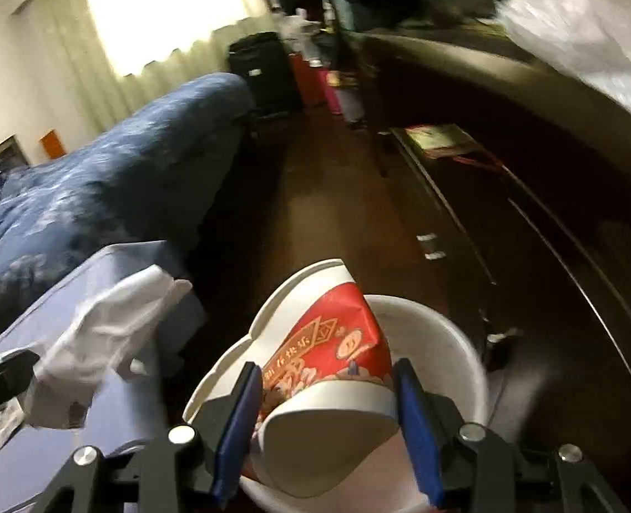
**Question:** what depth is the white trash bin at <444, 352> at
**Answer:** roughly 28.7 cm

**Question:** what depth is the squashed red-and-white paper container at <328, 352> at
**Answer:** roughly 10.9 cm

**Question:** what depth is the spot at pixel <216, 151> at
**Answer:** roughly 138.1 cm

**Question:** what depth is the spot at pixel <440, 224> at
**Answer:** roughly 57.9 cm

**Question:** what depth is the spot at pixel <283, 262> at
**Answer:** roughly 113.9 cm

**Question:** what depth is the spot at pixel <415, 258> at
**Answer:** roughly 96.3 cm

